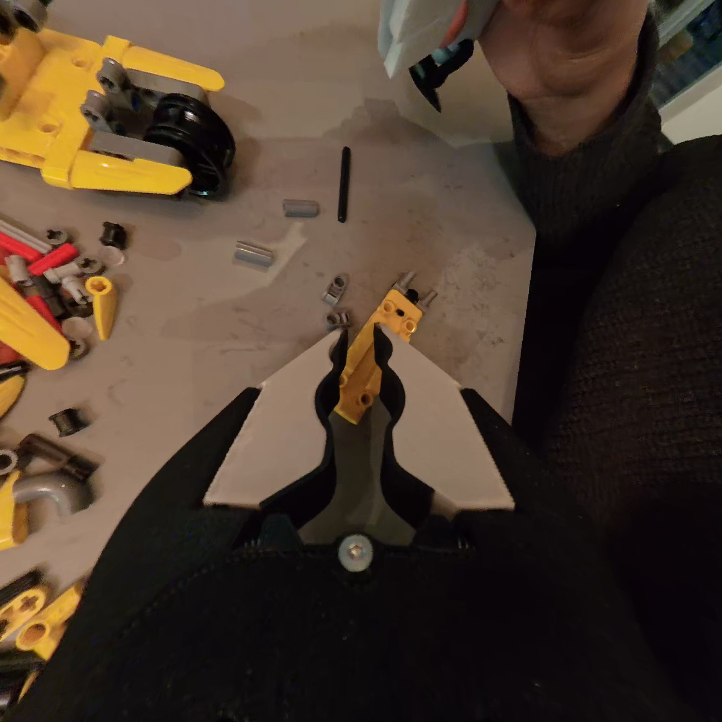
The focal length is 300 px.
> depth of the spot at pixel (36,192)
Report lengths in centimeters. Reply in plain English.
The spot at pixel (36,192) is at a depth of 11.6 centimeters.
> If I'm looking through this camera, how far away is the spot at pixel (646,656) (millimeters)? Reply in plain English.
The camera is separated from the spot at pixel (646,656) by 45 millimeters.
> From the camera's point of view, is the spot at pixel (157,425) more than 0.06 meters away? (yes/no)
yes
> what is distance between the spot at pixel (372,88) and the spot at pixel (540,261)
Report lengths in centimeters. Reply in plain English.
Between the spot at pixel (372,88) and the spot at pixel (540,261), the distance is 17.7 centimeters.
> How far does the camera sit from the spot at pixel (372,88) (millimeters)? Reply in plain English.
Looking through the camera, the spot at pixel (372,88) is about 195 millimeters away.
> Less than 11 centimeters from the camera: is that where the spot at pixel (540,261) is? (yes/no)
no
